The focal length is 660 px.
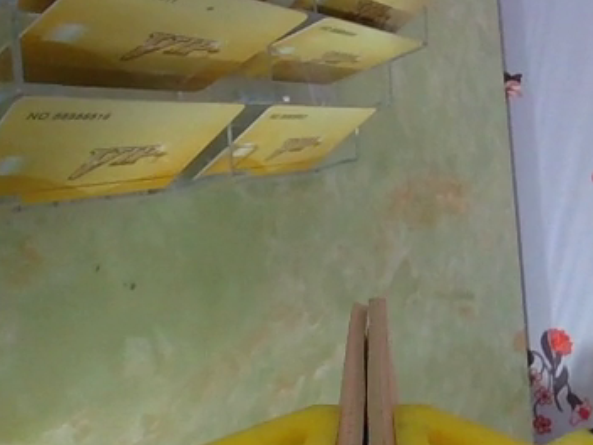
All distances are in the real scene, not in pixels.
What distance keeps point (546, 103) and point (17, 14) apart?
2.162 ft

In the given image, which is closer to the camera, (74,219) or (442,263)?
(74,219)

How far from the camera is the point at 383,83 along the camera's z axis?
432 mm

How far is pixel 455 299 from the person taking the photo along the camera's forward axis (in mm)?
515

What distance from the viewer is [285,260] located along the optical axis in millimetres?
327

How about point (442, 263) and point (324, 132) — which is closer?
point (324, 132)

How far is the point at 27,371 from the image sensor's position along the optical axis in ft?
0.693

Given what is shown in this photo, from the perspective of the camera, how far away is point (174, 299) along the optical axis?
0.263 m

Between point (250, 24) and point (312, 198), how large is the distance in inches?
6.21

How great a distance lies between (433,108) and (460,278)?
13.9 cm

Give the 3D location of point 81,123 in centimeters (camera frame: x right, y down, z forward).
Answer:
(-5.7, -2.6, 18.1)

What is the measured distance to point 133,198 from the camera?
0.250 metres

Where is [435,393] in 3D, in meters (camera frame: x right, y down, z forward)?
(0.099, 0.121, 0.468)

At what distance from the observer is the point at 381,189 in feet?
1.378

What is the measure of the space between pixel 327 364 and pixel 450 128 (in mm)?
263

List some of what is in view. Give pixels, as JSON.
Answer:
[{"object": "clear tiered rack", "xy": [22, 91]}]

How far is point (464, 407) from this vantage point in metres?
0.513

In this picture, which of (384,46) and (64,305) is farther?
(384,46)
